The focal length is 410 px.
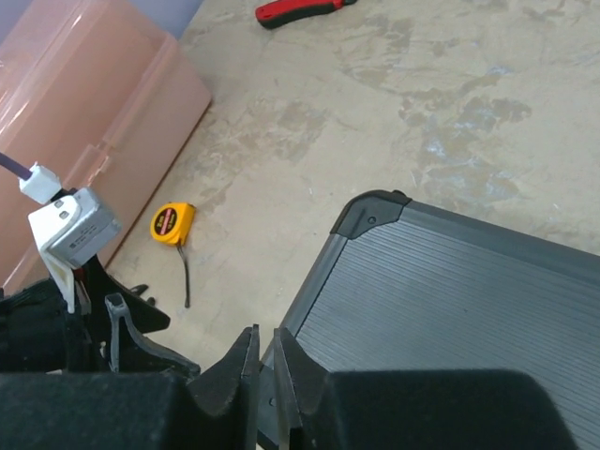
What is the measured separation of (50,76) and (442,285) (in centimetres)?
45.3

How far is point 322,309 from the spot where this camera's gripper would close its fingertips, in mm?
160

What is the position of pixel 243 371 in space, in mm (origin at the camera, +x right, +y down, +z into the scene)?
(-13, 33, 90)

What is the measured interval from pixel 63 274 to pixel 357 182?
30.3 centimetres

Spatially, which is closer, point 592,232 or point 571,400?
point 571,400

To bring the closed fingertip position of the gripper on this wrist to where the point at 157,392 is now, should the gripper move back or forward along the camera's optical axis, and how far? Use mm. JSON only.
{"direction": "back", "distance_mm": 113}

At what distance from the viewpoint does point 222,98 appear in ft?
1.998

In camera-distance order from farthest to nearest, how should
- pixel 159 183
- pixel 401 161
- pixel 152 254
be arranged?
pixel 159 183
pixel 152 254
pixel 401 161

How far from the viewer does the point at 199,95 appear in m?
0.585

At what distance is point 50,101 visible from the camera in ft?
1.439

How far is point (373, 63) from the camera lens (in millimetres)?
506

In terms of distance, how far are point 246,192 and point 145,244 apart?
169 millimetres

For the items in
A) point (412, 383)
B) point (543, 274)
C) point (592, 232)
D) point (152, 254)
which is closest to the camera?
point (412, 383)

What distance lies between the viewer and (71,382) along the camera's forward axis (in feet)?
0.106

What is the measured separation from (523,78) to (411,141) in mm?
119

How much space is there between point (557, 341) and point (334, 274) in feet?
0.466

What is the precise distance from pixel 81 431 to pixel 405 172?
0.424 m

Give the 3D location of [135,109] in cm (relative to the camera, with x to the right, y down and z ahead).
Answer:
(-20.9, -14.7, 50.2)

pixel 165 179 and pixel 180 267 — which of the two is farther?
pixel 165 179

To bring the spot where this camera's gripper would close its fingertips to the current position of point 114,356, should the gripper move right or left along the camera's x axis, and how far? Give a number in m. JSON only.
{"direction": "left", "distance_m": 0.115}

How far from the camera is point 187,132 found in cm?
59.3

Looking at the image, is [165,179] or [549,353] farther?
[165,179]

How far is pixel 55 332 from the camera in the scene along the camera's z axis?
0.847ft

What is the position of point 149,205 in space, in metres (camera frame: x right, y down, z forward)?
(-0.223, -0.028, 0.586)

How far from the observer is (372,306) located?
0.287 meters

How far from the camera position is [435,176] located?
41.3cm

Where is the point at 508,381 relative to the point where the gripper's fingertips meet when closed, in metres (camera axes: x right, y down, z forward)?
(0.030, -0.025, -0.110)
